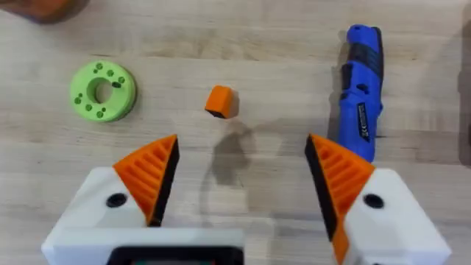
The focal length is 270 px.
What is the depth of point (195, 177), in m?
0.389
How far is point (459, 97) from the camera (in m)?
0.382
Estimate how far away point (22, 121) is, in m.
0.403
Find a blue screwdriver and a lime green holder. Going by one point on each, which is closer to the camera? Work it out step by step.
Blue screwdriver: at (360, 121), depth ~ 34.2 cm
Lime green holder: at (103, 90), depth ~ 39.9 cm
Compare the depths: 34.2 < 39.9
Closer to the camera: blue screwdriver
